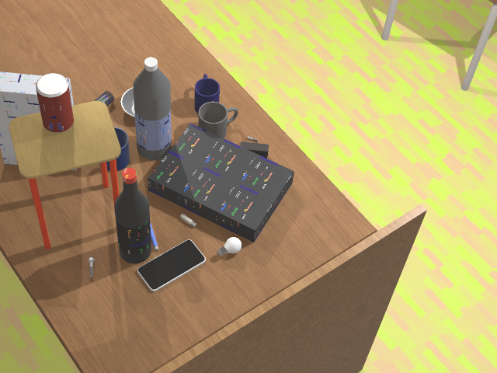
From the camera's viewpoint, the farther of the mug @ column 215, row 117 and the can @ column 54, row 102 is the mug.
The estimated distance from the can @ column 54, row 102 to the mug @ column 215, row 117 is 0.6 m.
Measured from the camera, point column 75, row 83 is 2.3 m away.
